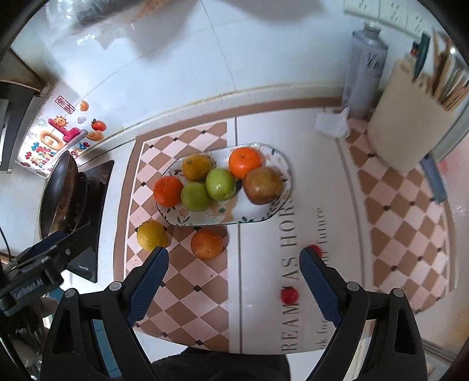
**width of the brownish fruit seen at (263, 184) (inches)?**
2.3 inches

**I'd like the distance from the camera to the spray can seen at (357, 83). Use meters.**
0.249 meters

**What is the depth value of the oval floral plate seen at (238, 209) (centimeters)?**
32.6 centimeters

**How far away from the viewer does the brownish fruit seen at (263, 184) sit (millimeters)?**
271 millimeters

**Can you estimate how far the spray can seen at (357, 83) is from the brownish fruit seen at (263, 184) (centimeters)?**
30.2 centimeters

